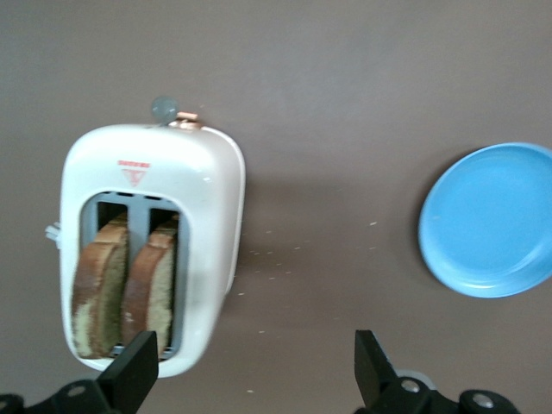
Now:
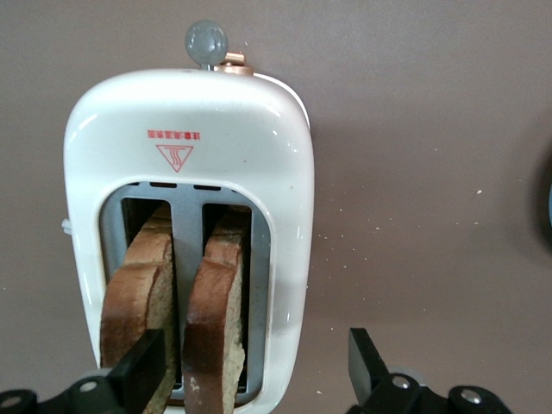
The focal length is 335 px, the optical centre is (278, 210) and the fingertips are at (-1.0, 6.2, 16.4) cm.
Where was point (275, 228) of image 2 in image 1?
[193, 225]
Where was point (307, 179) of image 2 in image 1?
[217, 197]
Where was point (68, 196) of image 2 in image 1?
[62, 198]
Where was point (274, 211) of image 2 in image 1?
[193, 215]
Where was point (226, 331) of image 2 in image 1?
[154, 287]
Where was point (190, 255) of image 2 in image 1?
[138, 242]
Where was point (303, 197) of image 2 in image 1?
[213, 208]
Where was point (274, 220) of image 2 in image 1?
[192, 220]
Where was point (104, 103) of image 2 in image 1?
[93, 143]
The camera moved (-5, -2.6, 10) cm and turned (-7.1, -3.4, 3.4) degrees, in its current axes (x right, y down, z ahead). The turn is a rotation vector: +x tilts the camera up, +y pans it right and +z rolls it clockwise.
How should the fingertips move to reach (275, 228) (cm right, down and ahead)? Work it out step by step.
Match in image 1: (193, 225)
Lens distortion: small
Corrected for the turn = (193, 225) rotated by (7.1, 3.4, -3.4) degrees = (214, 188)
Disparity in x = 214 - 275 = -61 px
Pixels from centre = 214 - 278 = -64 px
Depth = (focal length * move right - pixels from centre * move ahead) / disparity = (335 * (-5) - (-64) * 10) / (-61) = (-1675 - (-640)) / (-61) = -1035 / (-61) = 17.0 cm
Right of the camera = (x - centre x) * depth / focal length = (275 - 278) * 17.0 / 335 = -0.2 cm
Down from the camera = (y - centre y) * depth / focal length = (228 - 210) * 17.0 / 335 = 0.9 cm
Offset = (right, down, depth) - fingertips = (-0.2, 0.9, 17.0) - (-1.0, 6.2, 16.4) = (0.8, -5.3, 0.6) cm
If I closed now, would that point be between the fingertips? no
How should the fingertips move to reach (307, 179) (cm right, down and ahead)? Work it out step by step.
Match in image 1: (217, 197)
Lens distortion: small
Corrected for the turn = (217, 197) rotated by (7.1, 3.4, -3.4) degrees = (235, 158)
Disparity in x = 235 - 307 = -72 px
Pixels from centre = 235 - 278 = -43 px
Depth = (focal length * move right - pixels from centre * move ahead) / disparity = (335 * (-5) - (-43) * 10) / (-72) = (-1675 - (-430)) / (-72) = -1245 / (-72) = 17.3 cm
Right of the camera = (x - centre x) * depth / focal length = (307 - 278) * 17.3 / 335 = 1.5 cm
Down from the camera = (y - centre y) * depth / focal length = (179 - 210) * 17.3 / 335 = -1.6 cm
Offset = (right, down, depth) - fingertips = (1.5, -1.6, 17.3) - (-1.0, 6.2, 16.4) = (2.5, -7.8, 0.9) cm
If I closed now, would that point be between the fingertips? no
